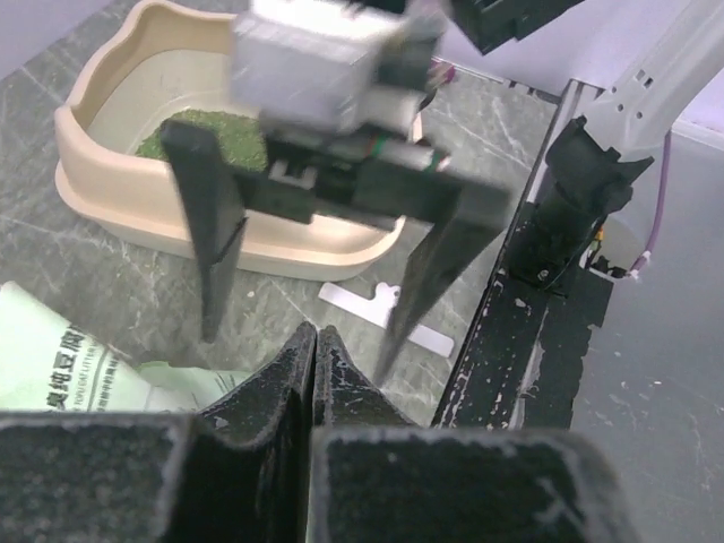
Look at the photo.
Can you tell how far pixel x=95, y=429 is from the camera? Report lengths in centimeters.
Answer: 3.3
If I'm looking through this camera, how far away is pixel x=181, y=260? Report lengths in centimeters.
Answer: 53.1
How far off is pixel x=160, y=61 from whoever took this picture? Report lengths in centimeters.
Answer: 57.0
From the camera's point of view, which is nearer: pixel x=296, y=110 or pixel x=568, y=368?
Answer: pixel x=296, y=110
what is distance of pixel x=405, y=69 to the camera
Report lengths in centimeters.
Answer: 14.0
Depth reading at pixel x=712, y=223? Report lengths in centimeters.
Answer: 63.4
Estimate, in the real 3D scene, the distance from pixel x=95, y=429 to pixel x=160, y=61. Report lengths in centimeters.
Answer: 63.7
How far are pixel x=712, y=223 and pixel x=296, y=110 from each other? Report lengths in centimeters.
Answer: 67.4
